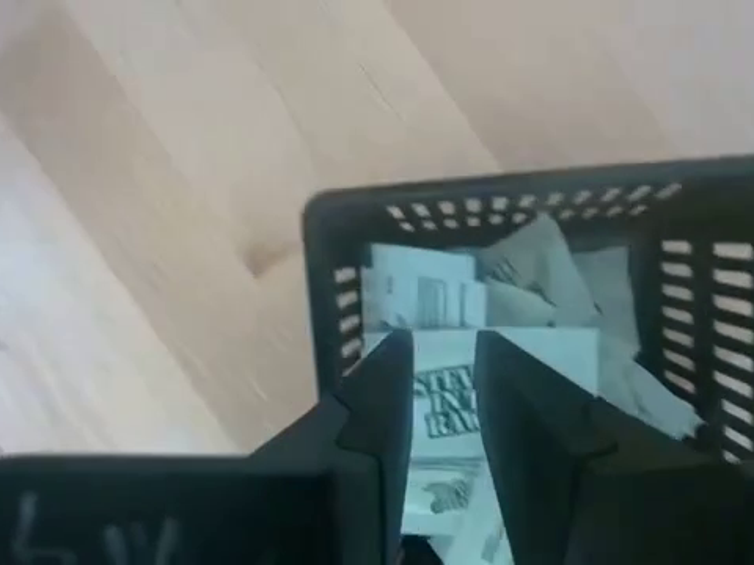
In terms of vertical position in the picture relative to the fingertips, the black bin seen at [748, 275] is further up.
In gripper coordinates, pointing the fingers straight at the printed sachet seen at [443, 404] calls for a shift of 0.4 centimeters to the right and 2.3 centimeters down.
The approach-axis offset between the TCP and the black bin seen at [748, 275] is 2.0 centimeters.
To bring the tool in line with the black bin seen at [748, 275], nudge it right.
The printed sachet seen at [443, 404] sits 3.1 centimeters from the gripper's fingertips.
